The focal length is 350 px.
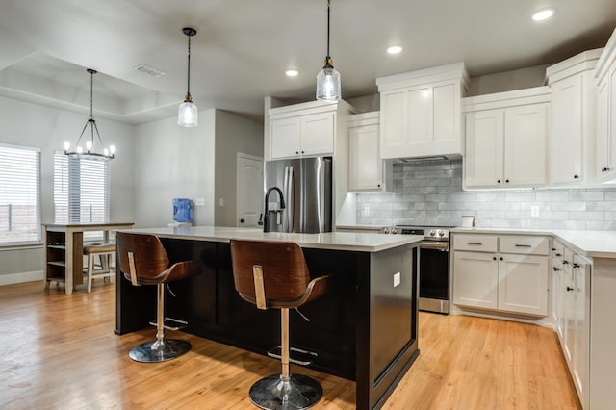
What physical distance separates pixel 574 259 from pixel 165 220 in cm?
577

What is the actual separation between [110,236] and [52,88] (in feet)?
8.47

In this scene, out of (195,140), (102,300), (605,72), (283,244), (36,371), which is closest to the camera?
(283,244)

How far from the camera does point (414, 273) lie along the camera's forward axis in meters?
2.64

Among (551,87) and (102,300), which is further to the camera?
(102,300)

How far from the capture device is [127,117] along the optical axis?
20.0 feet

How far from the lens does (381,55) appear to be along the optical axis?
3564 mm

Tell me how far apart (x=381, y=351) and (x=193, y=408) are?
3.60ft

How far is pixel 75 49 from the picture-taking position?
343cm

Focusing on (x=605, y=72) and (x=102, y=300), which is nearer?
(x=605, y=72)

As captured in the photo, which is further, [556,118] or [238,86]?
[238,86]

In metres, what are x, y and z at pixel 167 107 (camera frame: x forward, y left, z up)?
(5.47, 2.19, 1.53)

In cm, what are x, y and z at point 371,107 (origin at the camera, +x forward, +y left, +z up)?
(484, -87, 135)

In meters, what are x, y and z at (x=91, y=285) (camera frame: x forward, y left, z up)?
(5.00, 3.08, -1.15)

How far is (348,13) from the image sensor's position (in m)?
2.81

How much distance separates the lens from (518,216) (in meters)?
3.87

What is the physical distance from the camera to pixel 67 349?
272 centimetres

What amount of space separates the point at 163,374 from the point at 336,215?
2600mm

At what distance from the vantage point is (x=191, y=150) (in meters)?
5.75

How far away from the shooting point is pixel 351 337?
2.26 m

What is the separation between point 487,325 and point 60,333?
3.92 meters

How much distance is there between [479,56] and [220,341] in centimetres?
366

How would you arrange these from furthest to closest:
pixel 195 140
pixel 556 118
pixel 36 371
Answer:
pixel 195 140, pixel 556 118, pixel 36 371
